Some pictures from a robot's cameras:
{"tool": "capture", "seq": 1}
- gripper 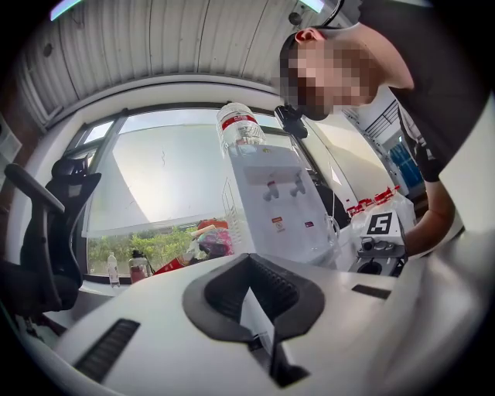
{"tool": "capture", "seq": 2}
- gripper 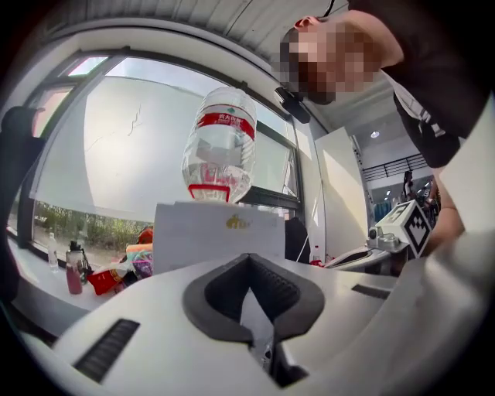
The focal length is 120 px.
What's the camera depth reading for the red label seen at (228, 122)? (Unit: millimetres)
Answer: 293mm
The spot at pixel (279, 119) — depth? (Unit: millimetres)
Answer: 1626mm
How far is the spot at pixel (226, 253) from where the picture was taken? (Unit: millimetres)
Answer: 188mm
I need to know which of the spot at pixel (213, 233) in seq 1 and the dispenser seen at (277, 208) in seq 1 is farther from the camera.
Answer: the spot at pixel (213, 233) in seq 1
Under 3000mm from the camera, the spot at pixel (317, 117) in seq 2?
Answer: yes
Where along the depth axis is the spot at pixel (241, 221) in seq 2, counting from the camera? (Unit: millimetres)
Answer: 217mm
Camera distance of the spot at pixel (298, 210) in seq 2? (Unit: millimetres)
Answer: 1361mm
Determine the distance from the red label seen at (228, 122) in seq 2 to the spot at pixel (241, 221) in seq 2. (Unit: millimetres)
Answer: 271mm
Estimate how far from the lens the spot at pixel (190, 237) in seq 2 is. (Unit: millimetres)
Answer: 163mm
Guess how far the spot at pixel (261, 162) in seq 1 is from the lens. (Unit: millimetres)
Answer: 343mm
